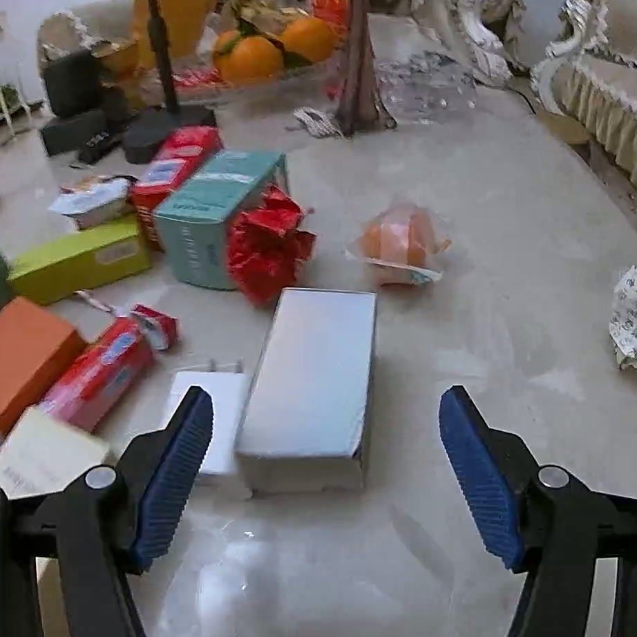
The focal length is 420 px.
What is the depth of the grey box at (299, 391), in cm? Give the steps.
Actual size ~ 4.0 cm
Edge pixels: (251, 389), (369, 396)
Size in the image = sqrt((369 - 251)**2 + (396 - 389)**2) = 118 px
Depth = focal length * actual size / size in the image = 420 * 4.0 / 118 = 14.2 cm
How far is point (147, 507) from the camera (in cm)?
6.7
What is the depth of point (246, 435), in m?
0.127
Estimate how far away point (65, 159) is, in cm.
43.2
